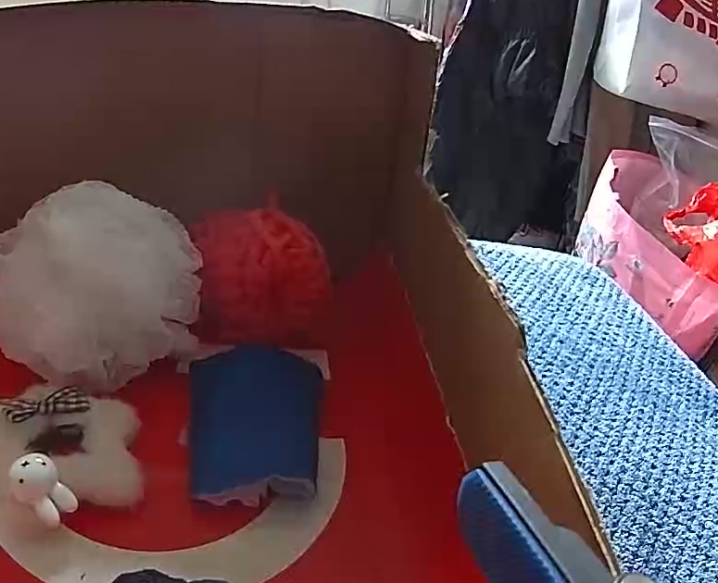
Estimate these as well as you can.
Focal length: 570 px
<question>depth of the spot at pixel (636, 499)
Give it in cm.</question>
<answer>roughly 20.6 centimeters</answer>
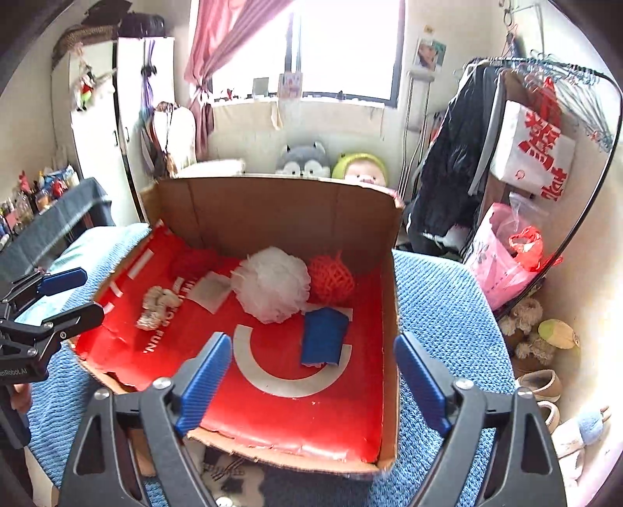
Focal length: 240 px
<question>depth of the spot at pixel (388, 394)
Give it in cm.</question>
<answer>roughly 17.7 centimeters</answer>
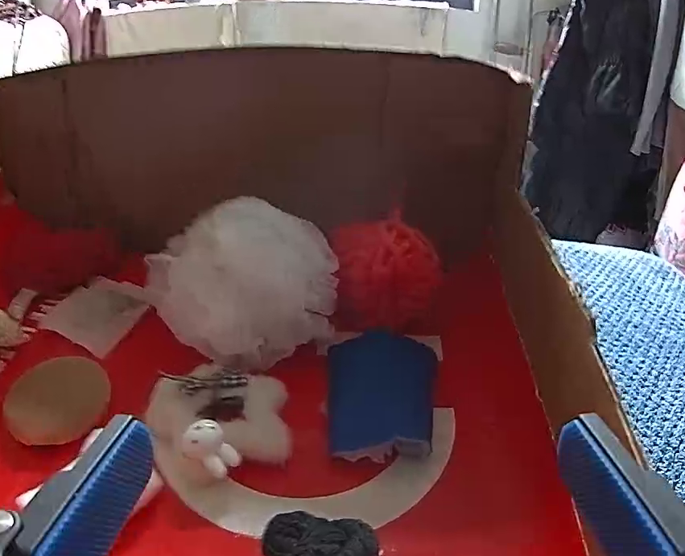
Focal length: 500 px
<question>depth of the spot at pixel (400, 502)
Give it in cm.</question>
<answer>roughly 17.2 centimeters</answer>
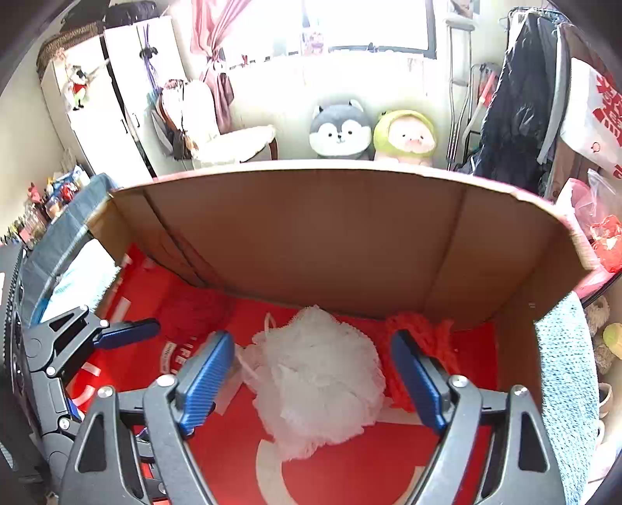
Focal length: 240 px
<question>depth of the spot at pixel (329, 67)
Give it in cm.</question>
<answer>roughly 109.4 centimeters</answer>
